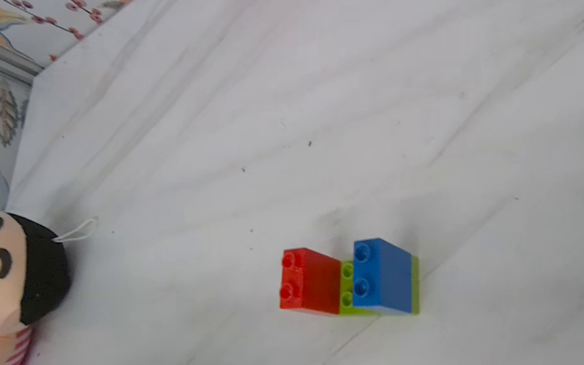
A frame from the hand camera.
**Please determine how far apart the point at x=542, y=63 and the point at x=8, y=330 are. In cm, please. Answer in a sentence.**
That's roughly 50.8 cm.

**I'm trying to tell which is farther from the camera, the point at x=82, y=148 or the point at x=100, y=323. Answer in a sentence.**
I think the point at x=82, y=148.

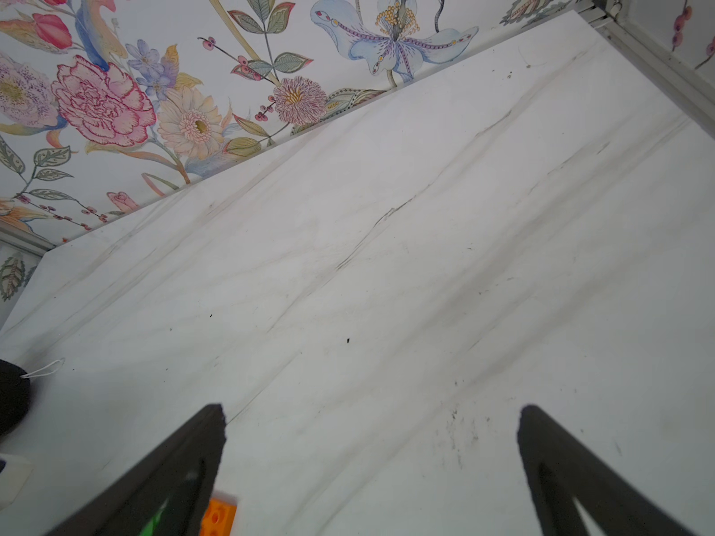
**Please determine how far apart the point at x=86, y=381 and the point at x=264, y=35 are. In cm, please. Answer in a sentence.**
That's roughly 51.9 cm.

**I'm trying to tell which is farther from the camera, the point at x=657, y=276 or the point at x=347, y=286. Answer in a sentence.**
I think the point at x=347, y=286.

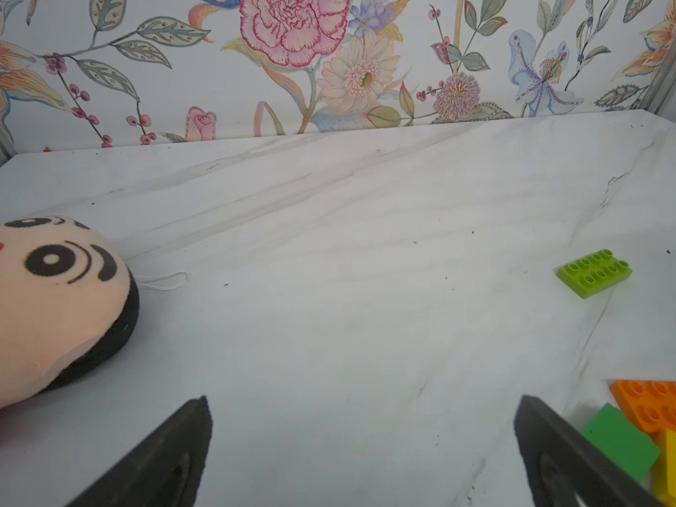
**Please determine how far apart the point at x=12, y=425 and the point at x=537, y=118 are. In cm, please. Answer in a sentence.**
That's roughly 75.5 cm.

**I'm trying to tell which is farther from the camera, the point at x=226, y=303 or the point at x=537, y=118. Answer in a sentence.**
I think the point at x=537, y=118.

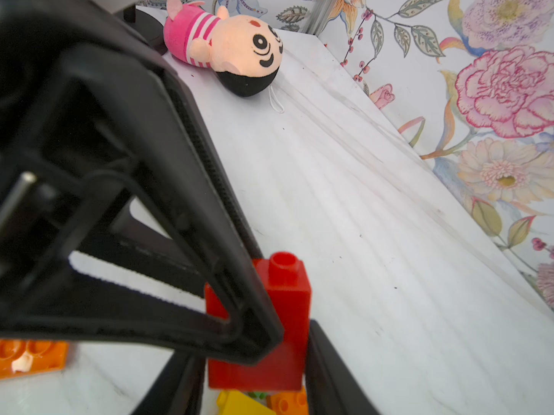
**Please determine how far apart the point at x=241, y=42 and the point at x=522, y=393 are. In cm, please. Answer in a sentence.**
That's roughly 52.1 cm.

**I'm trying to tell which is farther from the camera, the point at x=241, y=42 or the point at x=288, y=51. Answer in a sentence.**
I think the point at x=288, y=51.

